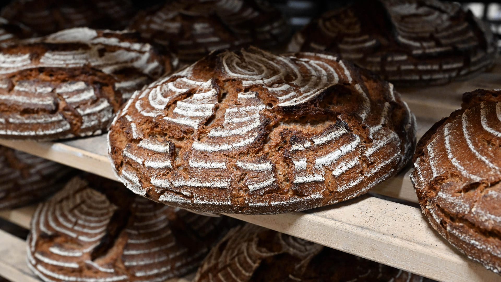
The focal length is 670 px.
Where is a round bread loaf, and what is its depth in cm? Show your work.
Pixel: (261, 135)
Edges: (111, 142), (413, 125)
Size in the image = √((413 − 111)² + (142 − 125)²) = 302 px
Physical size ≈ 27.0 cm
Depth = focal length × physical size ÷ size in the image = 670 × 27.0 ÷ 302 = 59.9 cm
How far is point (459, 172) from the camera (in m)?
0.53
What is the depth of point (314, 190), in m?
0.57
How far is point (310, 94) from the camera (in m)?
0.60
